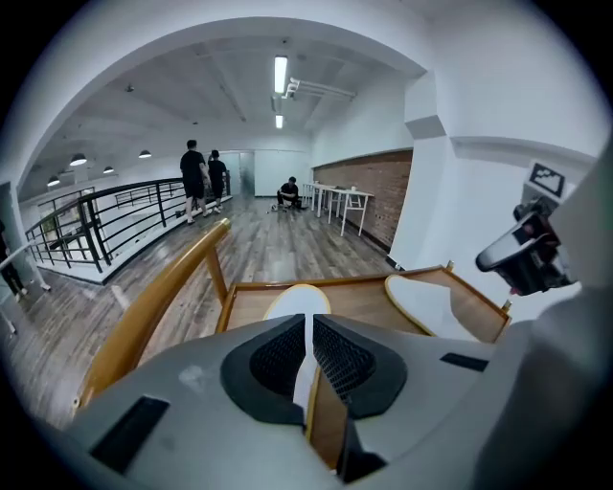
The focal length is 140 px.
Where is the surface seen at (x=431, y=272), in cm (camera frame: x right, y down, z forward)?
(39.3, 8.9, 38.6)

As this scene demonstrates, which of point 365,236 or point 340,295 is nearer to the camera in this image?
point 340,295

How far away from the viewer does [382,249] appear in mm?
2065

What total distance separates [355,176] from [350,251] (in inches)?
66.33

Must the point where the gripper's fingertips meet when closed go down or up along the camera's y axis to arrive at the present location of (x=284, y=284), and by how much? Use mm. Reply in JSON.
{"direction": "down", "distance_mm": 32}

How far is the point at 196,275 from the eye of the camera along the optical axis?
124.1cm

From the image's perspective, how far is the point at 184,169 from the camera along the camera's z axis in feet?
7.301

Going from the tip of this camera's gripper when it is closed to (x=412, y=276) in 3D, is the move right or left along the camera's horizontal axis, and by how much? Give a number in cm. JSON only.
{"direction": "right", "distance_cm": 28.9}

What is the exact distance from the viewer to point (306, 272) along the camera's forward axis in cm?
146.2

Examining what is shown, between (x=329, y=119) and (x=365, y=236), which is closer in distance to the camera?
(x=365, y=236)

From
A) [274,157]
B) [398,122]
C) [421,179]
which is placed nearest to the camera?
[421,179]

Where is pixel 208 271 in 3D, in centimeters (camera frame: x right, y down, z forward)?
(-105.3, 27.6, 132.0)

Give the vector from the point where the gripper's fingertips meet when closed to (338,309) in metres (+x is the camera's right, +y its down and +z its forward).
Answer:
(0.046, 0.070, 0.149)

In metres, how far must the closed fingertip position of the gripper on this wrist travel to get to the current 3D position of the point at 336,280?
0.218

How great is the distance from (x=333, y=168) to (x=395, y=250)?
3038 mm

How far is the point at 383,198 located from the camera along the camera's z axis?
78.74 inches

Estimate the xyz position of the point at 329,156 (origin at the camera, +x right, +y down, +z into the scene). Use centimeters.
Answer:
(52.4, -242.5, 361.0)

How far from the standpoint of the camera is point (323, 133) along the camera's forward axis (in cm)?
388.1

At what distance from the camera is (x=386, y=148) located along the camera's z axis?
164.6cm

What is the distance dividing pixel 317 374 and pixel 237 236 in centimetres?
232.8

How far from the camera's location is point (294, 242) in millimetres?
2095

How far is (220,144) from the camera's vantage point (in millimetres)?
4208

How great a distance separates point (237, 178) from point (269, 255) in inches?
195.02

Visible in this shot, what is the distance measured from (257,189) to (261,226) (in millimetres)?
3457

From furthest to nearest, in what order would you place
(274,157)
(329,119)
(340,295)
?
(274,157)
(329,119)
(340,295)

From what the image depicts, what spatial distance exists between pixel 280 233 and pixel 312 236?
556 millimetres

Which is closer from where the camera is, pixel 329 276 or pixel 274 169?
pixel 329 276
